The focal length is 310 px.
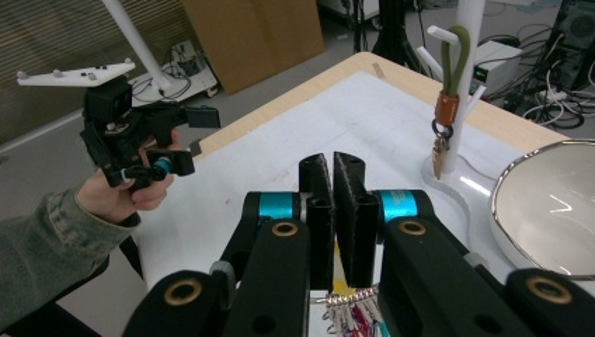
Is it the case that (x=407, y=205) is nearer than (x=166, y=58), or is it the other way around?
(x=407, y=205)

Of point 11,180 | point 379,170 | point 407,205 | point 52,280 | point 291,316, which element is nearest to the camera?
point 291,316

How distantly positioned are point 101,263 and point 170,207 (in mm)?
143

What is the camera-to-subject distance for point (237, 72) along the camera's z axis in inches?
75.55

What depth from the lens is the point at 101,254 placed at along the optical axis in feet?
1.127

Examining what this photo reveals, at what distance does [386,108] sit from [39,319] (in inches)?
22.74

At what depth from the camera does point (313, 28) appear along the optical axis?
78.31 inches

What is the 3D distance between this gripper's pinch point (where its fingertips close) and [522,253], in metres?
0.235

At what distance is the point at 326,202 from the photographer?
0.086 metres

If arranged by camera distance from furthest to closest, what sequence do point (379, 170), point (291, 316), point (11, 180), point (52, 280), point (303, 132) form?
point (11, 180) → point (303, 132) → point (379, 170) → point (52, 280) → point (291, 316)

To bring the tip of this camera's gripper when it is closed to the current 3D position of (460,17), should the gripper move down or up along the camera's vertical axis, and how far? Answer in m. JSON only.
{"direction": "up", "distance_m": 0.136}

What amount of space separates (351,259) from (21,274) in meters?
0.377

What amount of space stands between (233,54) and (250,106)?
330 millimetres

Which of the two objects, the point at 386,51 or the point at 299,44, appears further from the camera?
the point at 299,44

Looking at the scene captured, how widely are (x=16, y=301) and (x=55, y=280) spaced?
3.4 centimetres

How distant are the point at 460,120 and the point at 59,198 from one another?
16.98 inches

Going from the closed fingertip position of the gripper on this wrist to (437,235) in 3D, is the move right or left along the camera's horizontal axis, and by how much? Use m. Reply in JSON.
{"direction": "right", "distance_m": 0.022}

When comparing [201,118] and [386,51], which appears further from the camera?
[386,51]

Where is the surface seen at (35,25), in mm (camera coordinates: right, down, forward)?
(-1633, -886, 1893)

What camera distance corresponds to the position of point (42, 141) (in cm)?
222.0

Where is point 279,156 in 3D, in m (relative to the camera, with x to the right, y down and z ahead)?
(-0.029, -0.019, 0.512)

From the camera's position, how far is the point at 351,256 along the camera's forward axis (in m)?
0.086

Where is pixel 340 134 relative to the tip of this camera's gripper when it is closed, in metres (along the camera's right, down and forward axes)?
(0.063, -0.063, 0.399)

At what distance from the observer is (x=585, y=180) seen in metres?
0.284

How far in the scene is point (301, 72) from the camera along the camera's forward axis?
77.98 inches

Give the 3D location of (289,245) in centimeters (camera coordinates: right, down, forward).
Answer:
(-0.2, 1.6, 6.4)

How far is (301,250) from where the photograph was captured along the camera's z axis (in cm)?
6.2
